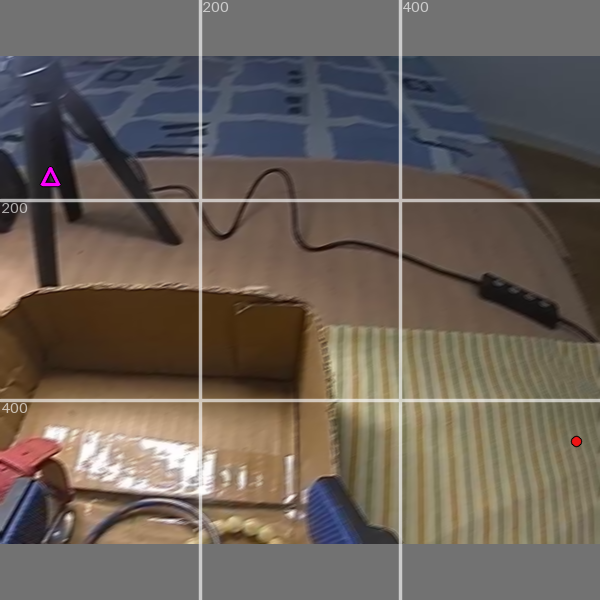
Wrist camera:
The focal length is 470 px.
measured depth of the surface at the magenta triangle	27.7 centimeters.
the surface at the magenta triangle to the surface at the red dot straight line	38.1 centimeters.
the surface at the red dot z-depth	24.7 centimeters.
